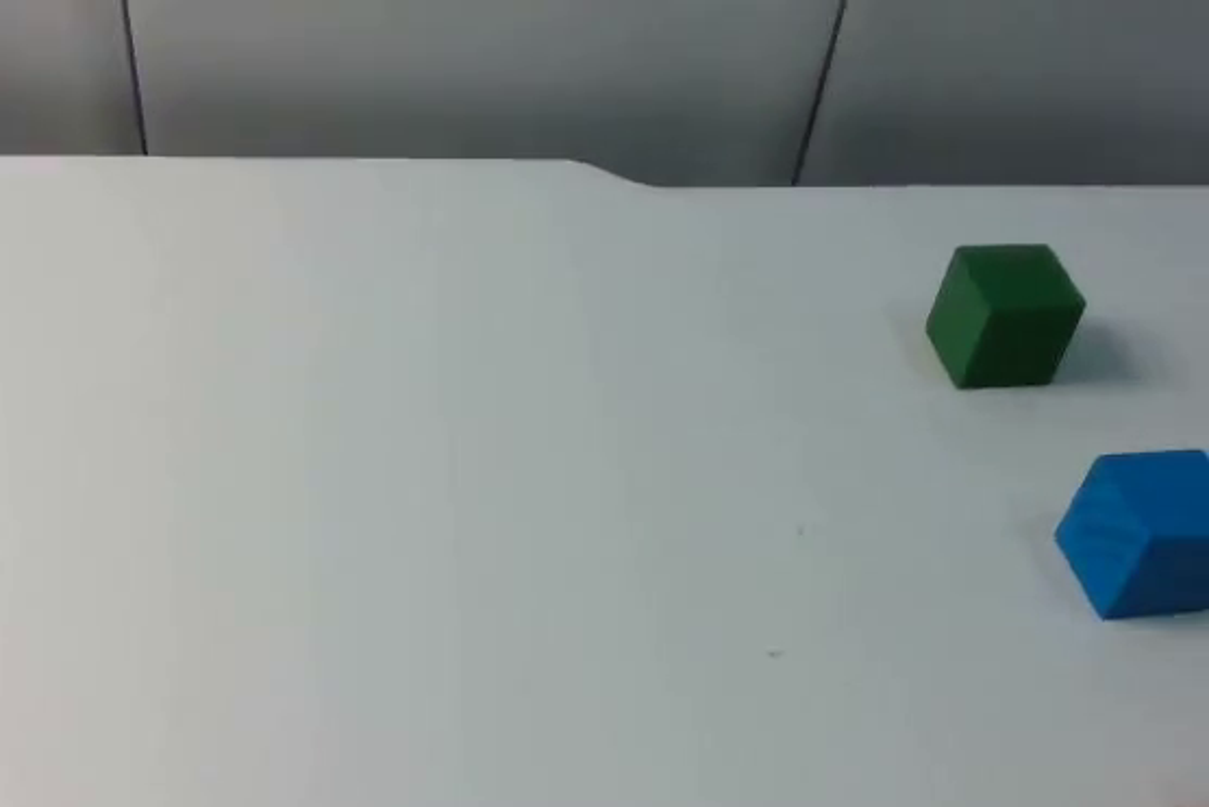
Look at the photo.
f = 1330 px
The green cube at pixel (1007, 316) width? In cm, please.
7.5
When you look at this photo, can you tell me which of the two, the blue cube at pixel (1142, 534) or the green cube at pixel (1007, 316), is positioned farther away from the camera that took it?
green cube
